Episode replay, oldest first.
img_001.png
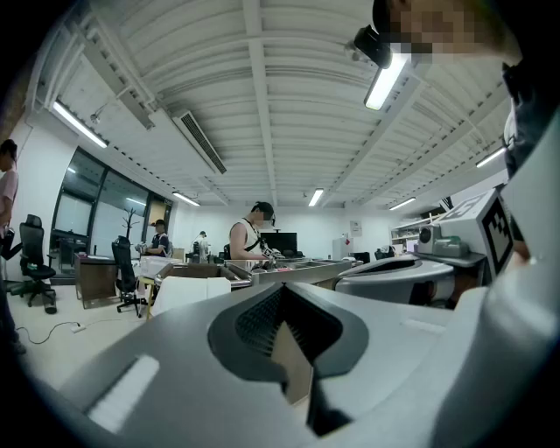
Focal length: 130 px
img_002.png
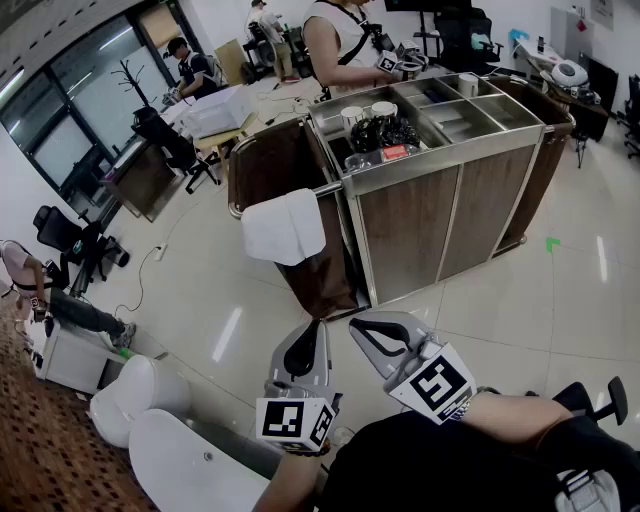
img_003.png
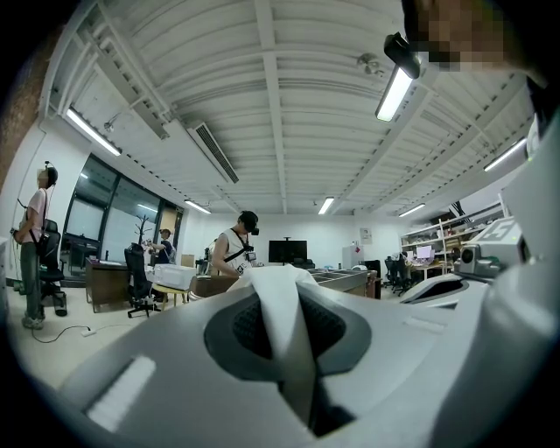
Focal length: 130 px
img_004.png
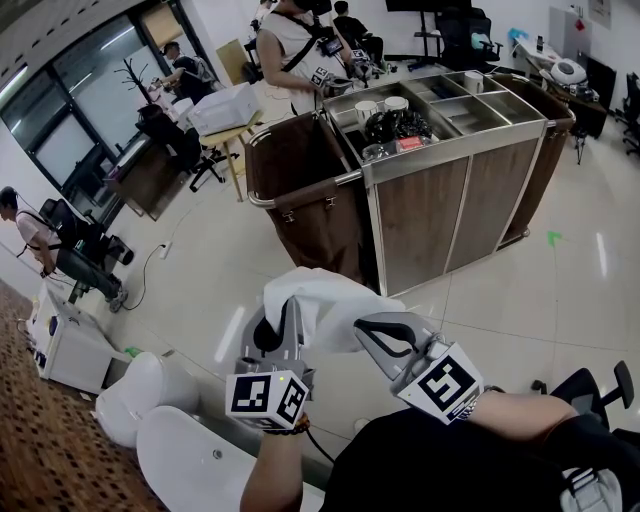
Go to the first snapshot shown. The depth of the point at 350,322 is 5.3 cm.
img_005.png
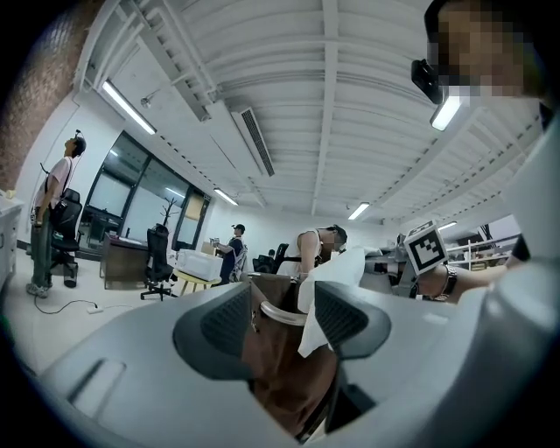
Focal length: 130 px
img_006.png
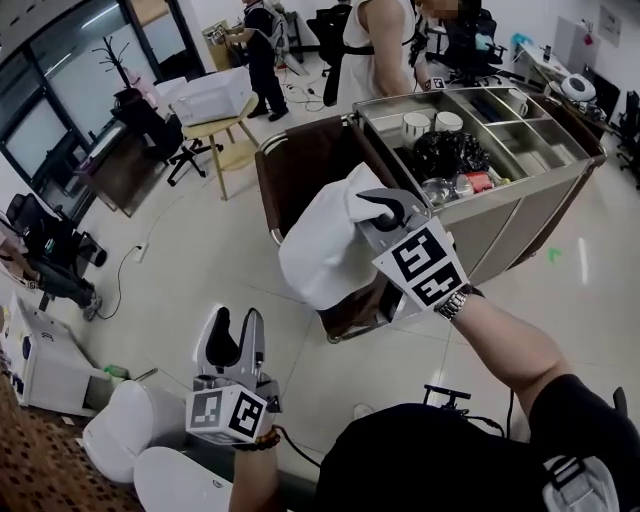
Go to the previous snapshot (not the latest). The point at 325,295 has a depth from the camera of 7.4 cm.
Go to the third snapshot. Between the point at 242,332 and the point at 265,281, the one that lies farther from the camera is the point at 265,281.
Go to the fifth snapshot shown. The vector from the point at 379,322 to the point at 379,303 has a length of 1.4 cm.
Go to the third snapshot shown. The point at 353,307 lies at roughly 6.1 cm from the camera.
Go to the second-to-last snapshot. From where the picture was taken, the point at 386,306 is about 4.4 cm away.
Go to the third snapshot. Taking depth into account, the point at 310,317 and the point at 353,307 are 3.4 cm apart.
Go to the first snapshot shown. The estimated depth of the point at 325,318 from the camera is 6.4 cm.
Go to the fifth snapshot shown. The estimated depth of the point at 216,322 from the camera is 5.8 cm.
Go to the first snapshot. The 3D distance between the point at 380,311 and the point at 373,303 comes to 0.8 cm.
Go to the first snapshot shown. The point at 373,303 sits 6.2 cm from the camera.
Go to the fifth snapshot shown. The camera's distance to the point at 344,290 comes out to 6.7 cm.
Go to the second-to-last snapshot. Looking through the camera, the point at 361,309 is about 4.6 cm away.
